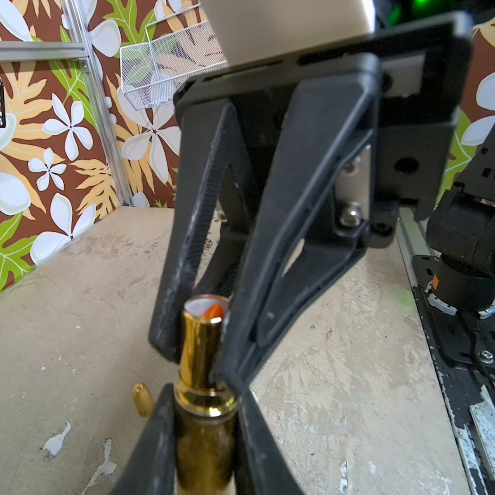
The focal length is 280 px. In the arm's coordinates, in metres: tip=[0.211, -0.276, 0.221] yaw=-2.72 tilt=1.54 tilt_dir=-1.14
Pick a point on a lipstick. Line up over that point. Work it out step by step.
Lipstick: at (202, 342)
Spot straight below the gripper: (208, 400)
Error right in the image ≈ 0.004 m
Error up in the image ≈ -0.008 m, after correcting for the viewing angle (in raw pixels, the point is above the landing spot)
Image right, in the arm's axes = (cos(yaw), sin(yaw)) = (cos(-2.72), sin(-2.72)) = (-0.912, -0.409)
Image up, in the arm's axes = (-sin(yaw), cos(yaw)) = (0.409, -0.912)
Move = error right * image right + error up * image up = 0.004 * (-0.912, -0.409) + (-0.008) * (0.409, -0.912) = (-0.007, 0.006) m
Goal = tip + move = (0.211, -0.276) + (-0.007, 0.006) = (0.204, -0.270) m
Distance to move = sqrt((-0.007)^2 + 0.006^2) = 0.009 m
Lined up to begin with (within 0.02 m)? 0.009 < 0.02, so yes
